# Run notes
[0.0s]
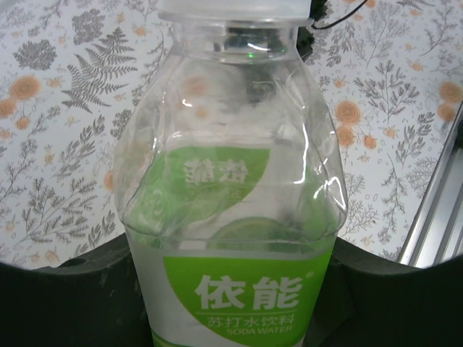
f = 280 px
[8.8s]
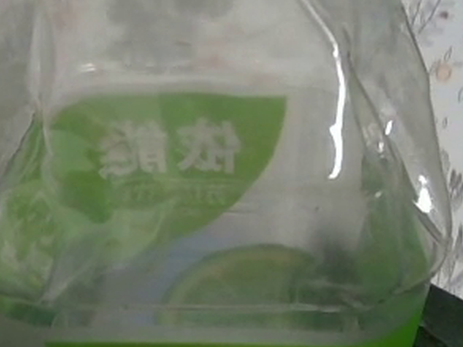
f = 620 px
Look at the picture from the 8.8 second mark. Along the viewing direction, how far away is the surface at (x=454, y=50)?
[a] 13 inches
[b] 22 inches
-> a
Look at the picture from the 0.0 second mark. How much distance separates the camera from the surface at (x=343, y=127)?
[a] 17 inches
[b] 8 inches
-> a
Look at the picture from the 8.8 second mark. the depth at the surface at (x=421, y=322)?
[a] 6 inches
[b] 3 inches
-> b
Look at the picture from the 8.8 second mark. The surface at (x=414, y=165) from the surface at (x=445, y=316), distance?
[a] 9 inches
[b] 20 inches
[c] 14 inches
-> a
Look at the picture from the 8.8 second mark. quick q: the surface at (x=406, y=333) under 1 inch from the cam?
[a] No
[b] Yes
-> a
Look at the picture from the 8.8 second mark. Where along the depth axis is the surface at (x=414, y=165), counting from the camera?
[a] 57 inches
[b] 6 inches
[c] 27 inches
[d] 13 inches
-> d
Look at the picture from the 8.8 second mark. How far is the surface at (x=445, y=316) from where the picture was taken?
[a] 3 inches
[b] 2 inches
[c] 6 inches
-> a
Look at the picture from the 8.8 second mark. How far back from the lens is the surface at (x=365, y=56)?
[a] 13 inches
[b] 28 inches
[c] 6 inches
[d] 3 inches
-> a
